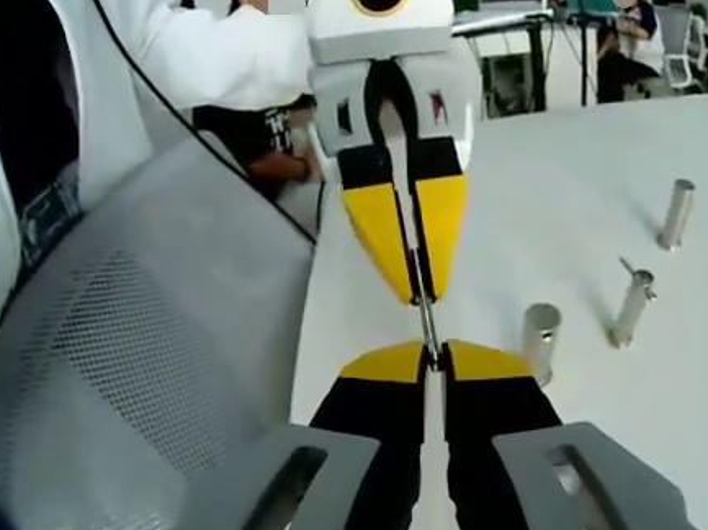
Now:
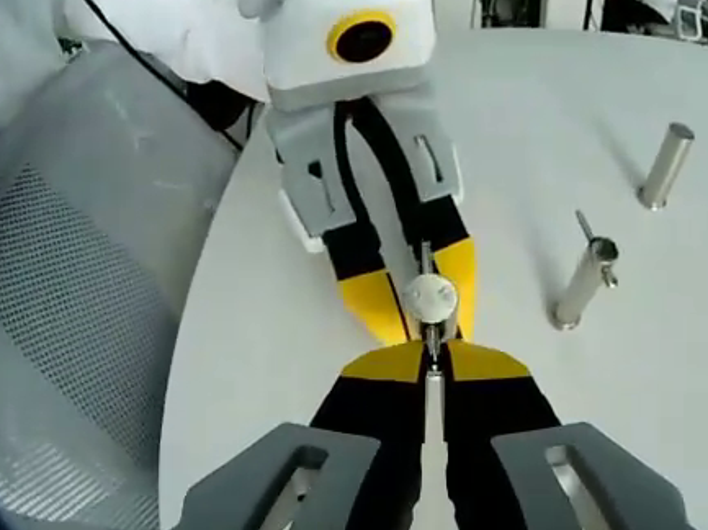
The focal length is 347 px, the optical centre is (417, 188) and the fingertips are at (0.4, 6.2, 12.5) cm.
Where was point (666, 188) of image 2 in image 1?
[679, 231]
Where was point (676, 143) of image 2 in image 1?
[682, 194]
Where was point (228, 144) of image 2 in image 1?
[306, 242]
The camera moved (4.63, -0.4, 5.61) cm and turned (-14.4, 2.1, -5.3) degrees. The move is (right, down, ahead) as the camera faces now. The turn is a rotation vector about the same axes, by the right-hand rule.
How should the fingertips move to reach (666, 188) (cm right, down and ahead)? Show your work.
In image 1: (679, 231)
Lens distortion: too large to triangulate
Depth ≈ 19.7 cm
Right of the camera ≈ 17.4 cm
Down from the camera ≈ 0.0 cm
From the fingertips = (right, down, depth) - fingertips = (17.4, 0.0, 19.7) - (0.4, 6.2, 12.5) = (17.0, -6.2, 7.2) cm
Between the fingers? no
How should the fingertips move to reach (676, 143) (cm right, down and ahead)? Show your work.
In image 1: (682, 194)
Lens distortion: too large to triangulate
Depth ≈ 17.4 cm
Right of the camera ≈ 16.4 cm
Down from the camera ≈ -2.9 cm
From the fingertips = (right, down, depth) - fingertips = (16.4, -2.9, 17.4) - (0.4, 6.2, 12.5) = (16.0, -9.1, 4.9) cm
Between the fingers? no
